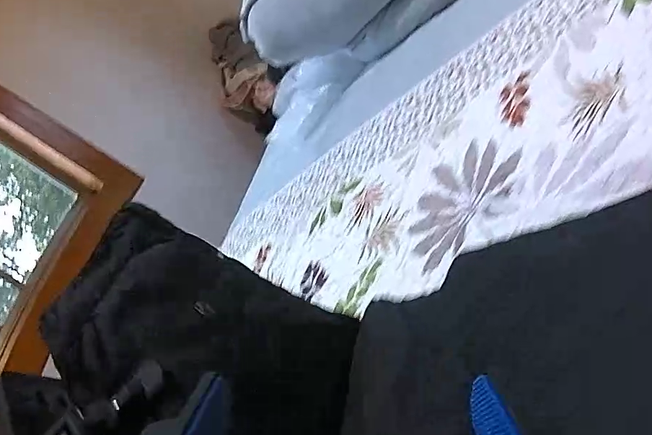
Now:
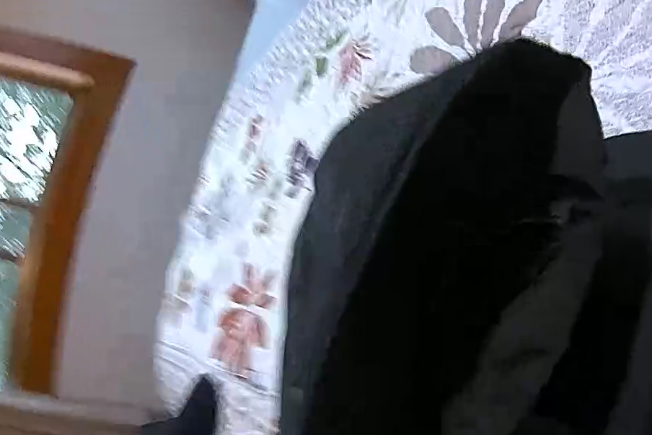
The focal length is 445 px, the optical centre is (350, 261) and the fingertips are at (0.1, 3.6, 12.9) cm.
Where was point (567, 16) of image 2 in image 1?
[537, 168]
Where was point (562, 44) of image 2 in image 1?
[532, 187]
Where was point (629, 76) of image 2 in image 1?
[571, 199]
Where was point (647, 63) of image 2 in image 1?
[585, 189]
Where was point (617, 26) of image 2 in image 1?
[567, 171]
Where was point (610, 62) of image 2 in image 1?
[562, 193]
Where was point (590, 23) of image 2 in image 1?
[551, 171]
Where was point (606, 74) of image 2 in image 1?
[559, 200]
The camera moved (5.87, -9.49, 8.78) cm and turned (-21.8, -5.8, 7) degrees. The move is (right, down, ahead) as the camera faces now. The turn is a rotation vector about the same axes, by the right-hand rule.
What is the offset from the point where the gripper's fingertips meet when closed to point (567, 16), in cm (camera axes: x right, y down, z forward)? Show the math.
Match in image 1: (537, 168)
Lens distortion: too large to triangulate
Depth by eye ≈ 21.7 cm
Right of the camera ≈ 13.2 cm
Down from the camera ≈ -14.9 cm
From the fingertips = (right, down, depth) − fingertips = (13.2, -14.9, 21.7) − (0.1, 3.6, 12.9) = (13.1, -18.5, 8.8) cm
Between the fingers? no
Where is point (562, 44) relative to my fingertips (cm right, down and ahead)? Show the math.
Match in image 1: (532, 187)
Lens distortion: too large to triangulate
Depth by eye ≈ 21.8 cm
Right of the camera ≈ 12.5 cm
Down from the camera ≈ -12.8 cm
From the fingertips = (right, down, depth) − fingertips = (12.5, -12.8, 21.8) − (0.1, 3.6, 12.9) = (12.4, -16.4, 8.9) cm
Between the fingers? no
